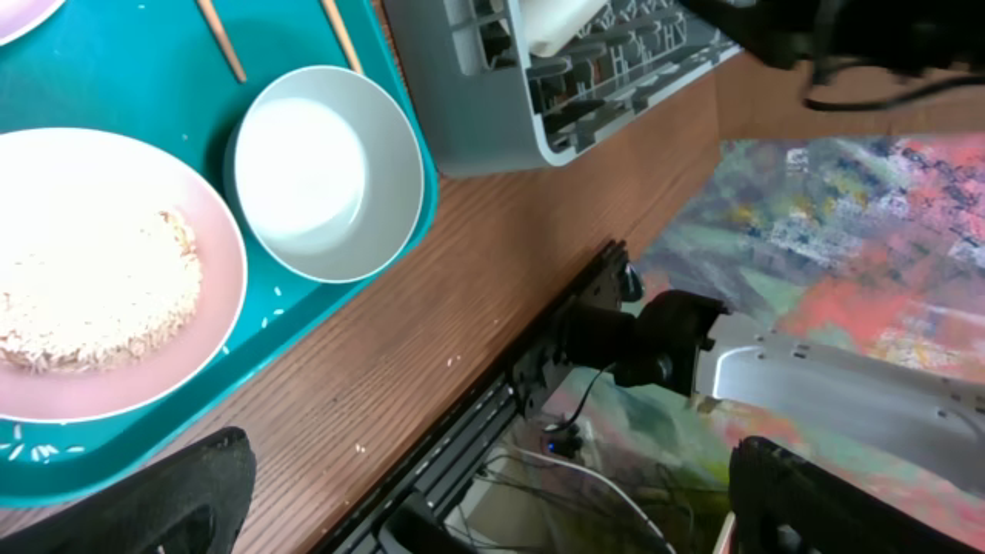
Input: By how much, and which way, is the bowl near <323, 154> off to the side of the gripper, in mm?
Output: left by 109
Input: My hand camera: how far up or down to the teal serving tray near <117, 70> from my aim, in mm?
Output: up by 58
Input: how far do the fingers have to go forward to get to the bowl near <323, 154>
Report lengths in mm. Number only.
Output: 250
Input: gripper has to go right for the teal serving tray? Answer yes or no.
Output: No
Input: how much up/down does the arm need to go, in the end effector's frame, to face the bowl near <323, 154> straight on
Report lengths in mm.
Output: up by 3
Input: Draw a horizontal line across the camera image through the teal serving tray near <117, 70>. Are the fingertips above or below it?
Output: Below
